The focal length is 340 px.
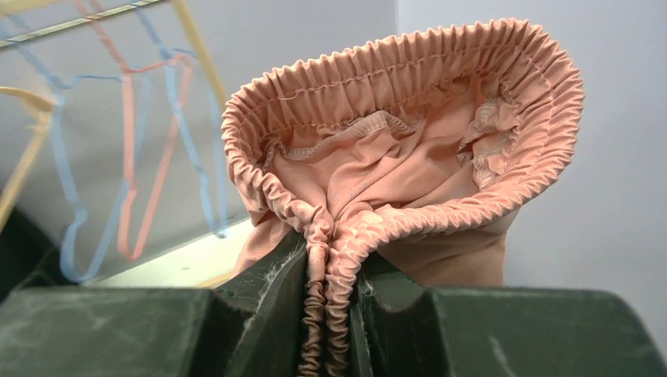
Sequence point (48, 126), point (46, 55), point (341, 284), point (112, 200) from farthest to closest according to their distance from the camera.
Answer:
point (112, 200) → point (48, 126) → point (46, 55) → point (341, 284)

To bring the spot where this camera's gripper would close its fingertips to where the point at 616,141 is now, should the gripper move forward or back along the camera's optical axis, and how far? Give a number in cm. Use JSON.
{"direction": "forward", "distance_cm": 21.6}

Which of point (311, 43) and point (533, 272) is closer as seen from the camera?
point (533, 272)

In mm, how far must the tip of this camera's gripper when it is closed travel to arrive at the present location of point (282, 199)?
53

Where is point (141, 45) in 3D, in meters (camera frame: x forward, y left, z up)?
(0.570, 0.322, 0.241)

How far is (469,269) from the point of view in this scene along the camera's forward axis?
0.427 feet

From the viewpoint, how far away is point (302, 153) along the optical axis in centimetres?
13.5

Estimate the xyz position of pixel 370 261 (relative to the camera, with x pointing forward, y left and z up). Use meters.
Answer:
(0.094, -0.011, -0.021)

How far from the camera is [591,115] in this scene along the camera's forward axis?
0.38m

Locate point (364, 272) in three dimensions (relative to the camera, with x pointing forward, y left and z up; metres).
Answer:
(0.087, -0.009, -0.022)

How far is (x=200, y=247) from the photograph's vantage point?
0.83 metres

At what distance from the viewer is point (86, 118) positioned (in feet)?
2.03

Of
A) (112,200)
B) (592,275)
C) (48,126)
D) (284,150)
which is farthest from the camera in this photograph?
(112,200)

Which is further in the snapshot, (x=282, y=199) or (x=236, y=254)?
(x=236, y=254)

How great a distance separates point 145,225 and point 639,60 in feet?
3.07

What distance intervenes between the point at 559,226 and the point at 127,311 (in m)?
0.58

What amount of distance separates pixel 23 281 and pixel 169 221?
311mm

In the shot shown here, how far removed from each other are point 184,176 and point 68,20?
1.166ft

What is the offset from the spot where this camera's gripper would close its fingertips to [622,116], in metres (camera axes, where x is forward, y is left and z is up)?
(0.200, -0.306, 0.092)

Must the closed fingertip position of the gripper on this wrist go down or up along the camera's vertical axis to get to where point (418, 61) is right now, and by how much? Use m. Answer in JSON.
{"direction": "up", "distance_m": 0.067}

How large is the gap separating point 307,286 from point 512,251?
0.65 metres

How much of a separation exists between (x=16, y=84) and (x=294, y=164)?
0.66 m

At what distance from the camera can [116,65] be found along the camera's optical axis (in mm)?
577

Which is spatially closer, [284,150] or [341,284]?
[341,284]

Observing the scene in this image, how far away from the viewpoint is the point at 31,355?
2.9cm

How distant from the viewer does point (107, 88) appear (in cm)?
59.6

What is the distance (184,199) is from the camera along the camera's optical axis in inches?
32.34
